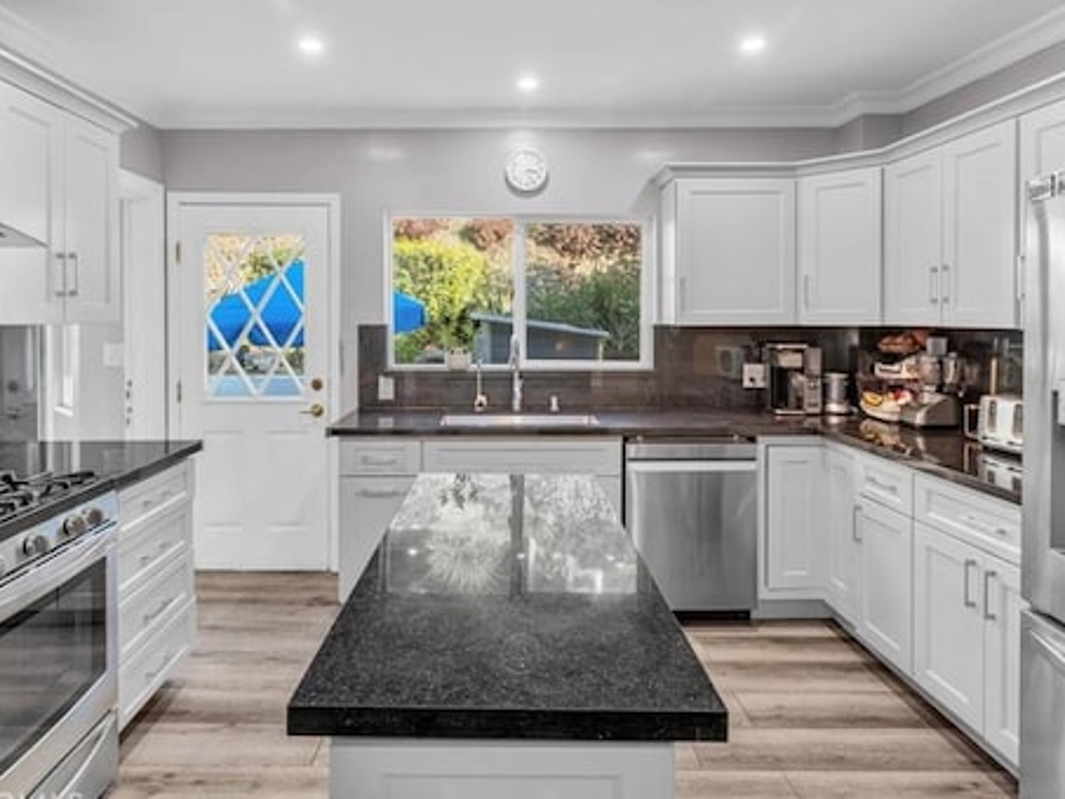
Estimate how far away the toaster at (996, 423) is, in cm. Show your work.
Edges: (996, 394), (996, 449)
True size ~ 20.5 cm
Size in the image = 449 - 394 = 55 px
Focal length ~ 760 px
Depth = focal length * true size / size in the image = 760 * 20.5 / 55 = 283.3 cm
